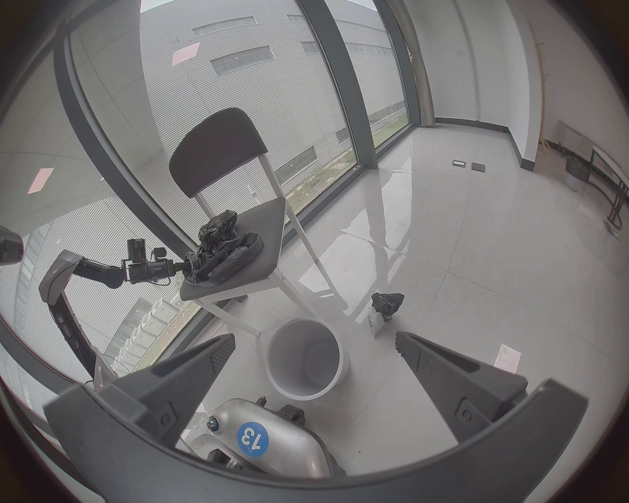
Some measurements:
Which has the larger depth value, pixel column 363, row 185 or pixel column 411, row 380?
Pixel column 363, row 185, I'd say.
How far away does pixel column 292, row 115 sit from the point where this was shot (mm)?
About 897 millimetres from the camera.
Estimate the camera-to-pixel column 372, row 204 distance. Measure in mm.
Roughly 1082 millimetres.
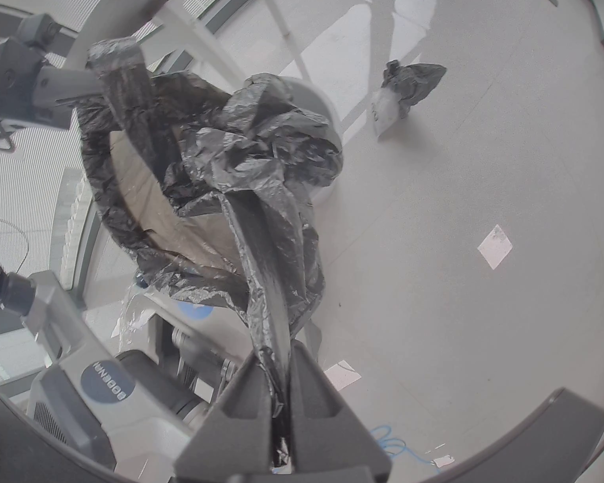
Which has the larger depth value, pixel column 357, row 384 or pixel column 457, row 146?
Pixel column 357, row 384, I'd say.
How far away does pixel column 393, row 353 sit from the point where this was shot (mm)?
About 497 millimetres from the camera.
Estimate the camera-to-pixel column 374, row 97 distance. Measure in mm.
Roughly 406 millimetres.
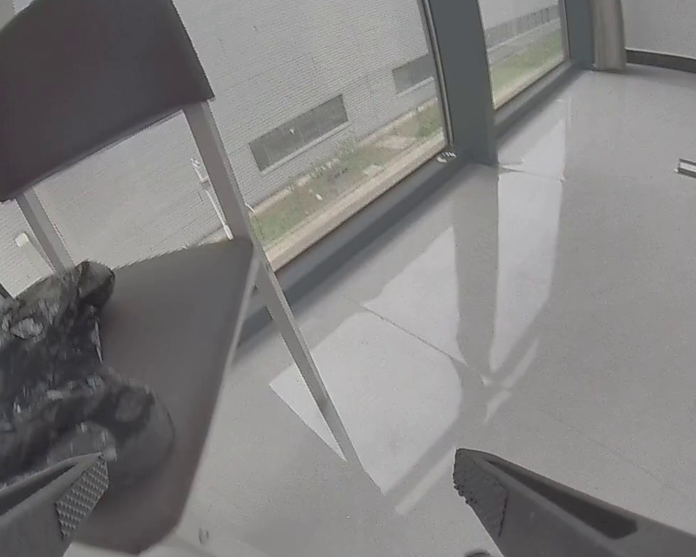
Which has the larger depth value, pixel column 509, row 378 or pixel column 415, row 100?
Pixel column 415, row 100, I'd say.
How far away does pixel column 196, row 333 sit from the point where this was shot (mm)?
About 328 millimetres from the camera.
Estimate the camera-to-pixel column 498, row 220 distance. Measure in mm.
Roughly 1075 millimetres.
